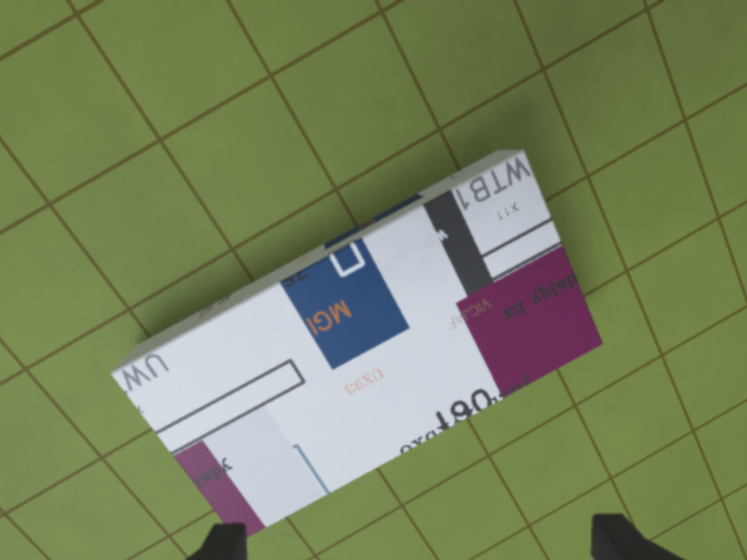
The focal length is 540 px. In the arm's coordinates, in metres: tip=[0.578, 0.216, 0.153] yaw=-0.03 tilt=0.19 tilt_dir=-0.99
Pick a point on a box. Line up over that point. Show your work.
Box: at (364, 344)
Going straight down, the gripper lands at: (371, 372)
Gap right in the image ≈ -0.002 m
Gap up in the image ≈ 0.012 m
Image right, in the arm's axes = (cos(yaw), sin(yaw)) = (cos(-0.03), sin(-0.03)) = (1.000, -0.030)
Image up, in the arm's axes = (-sin(yaw), cos(yaw)) = (0.030, 1.000)
Move = gap right × image right + gap up × image up = -0.002 × (1.000, -0.030) + 0.012 × (0.030, 1.000) = (-0.002, 0.012) m
Target = tip + move = (0.578, 0.216) + (-0.002, 0.012) = (0.576, 0.228) m
Length of the move = √((-0.002)² + 0.012²) = 0.012 m
Lined up already (within 0.02 m)? 0.012 < 0.02, so yes
